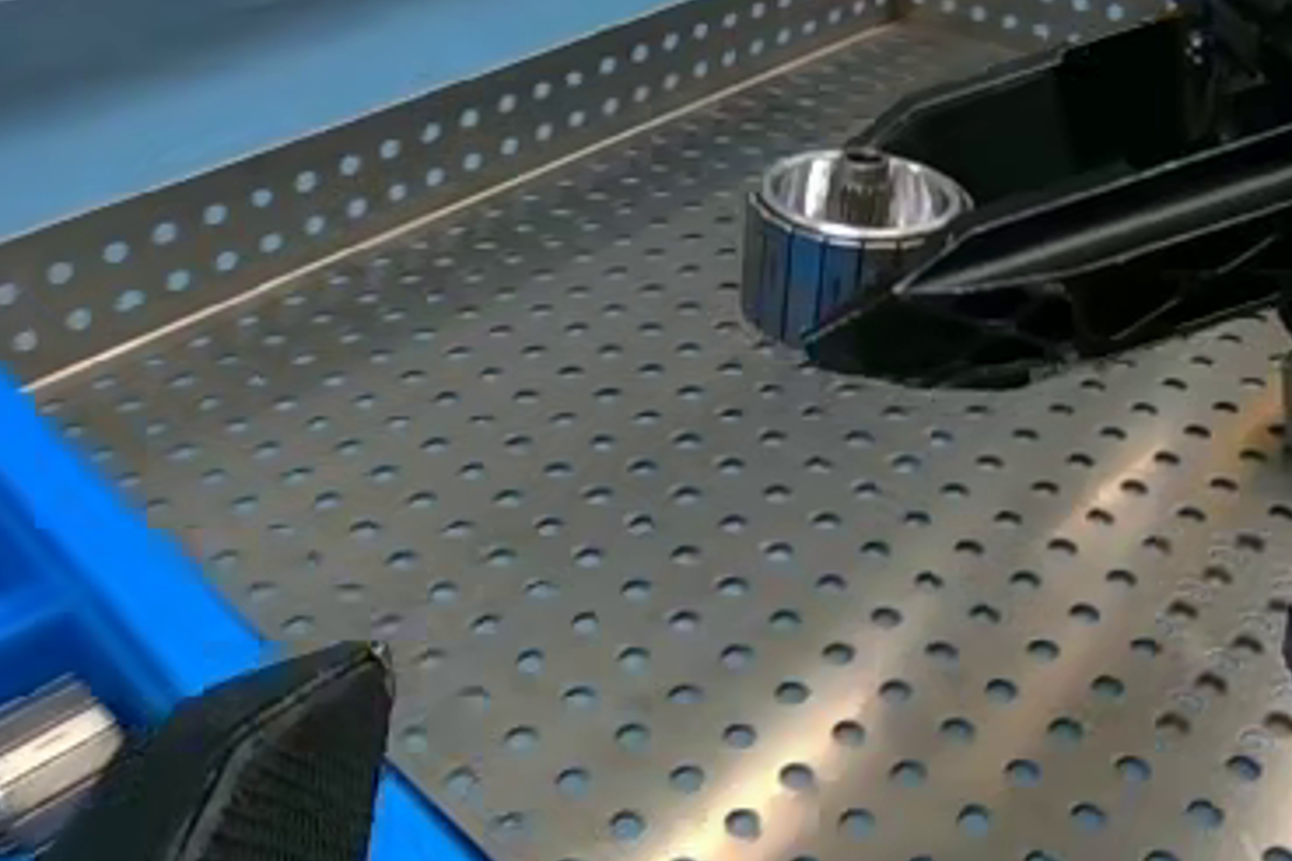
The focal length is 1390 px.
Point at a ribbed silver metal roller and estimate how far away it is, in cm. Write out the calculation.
Location: (835, 218)
Edges: (744, 284), (913, 165)
Apparent span = sqrt((913 - 744)^2 + (284 - 165)^2) = 207 px
Physical span ≈ 3.1 cm
Distance = focal length * physical span / apparent span = 1390 * 3.1 / 207 = 20.8 cm
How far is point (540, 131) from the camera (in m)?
0.473
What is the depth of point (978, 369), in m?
0.211
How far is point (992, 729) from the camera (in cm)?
28.2
